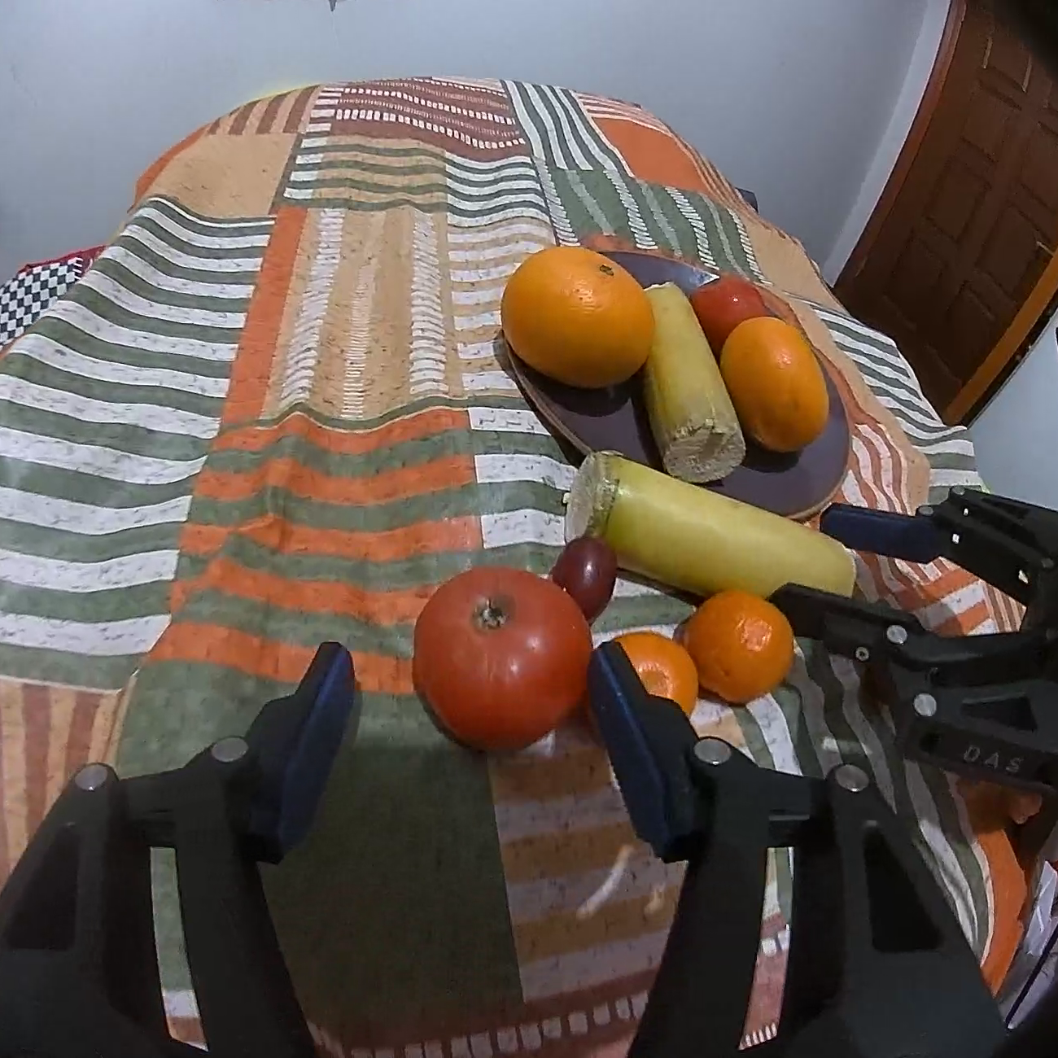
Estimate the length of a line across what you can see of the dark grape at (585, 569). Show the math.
Physical size ≈ 2.1 cm
Edges: (565, 546), (610, 598)
Size in the image = √((610 − 565)² + (598 − 546)²) = 69 px
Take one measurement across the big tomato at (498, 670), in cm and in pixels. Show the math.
Physical size ≈ 4.7 cm
Edges: (486, 749), (514, 568)
Size in the image = √((514 − 486)² + (749 − 568)²) = 183 px
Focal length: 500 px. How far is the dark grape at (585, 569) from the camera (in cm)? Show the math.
Depth = focal length × physical size / size in the image = 500 × 2.1 / 69 = 15.2 cm
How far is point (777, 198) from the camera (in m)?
1.27
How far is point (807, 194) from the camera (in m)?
1.24
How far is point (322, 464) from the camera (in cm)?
18.4
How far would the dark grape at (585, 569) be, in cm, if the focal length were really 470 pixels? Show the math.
Depth = focal length × physical size / size in the image = 470 × 2.1 / 69 = 14.3 cm
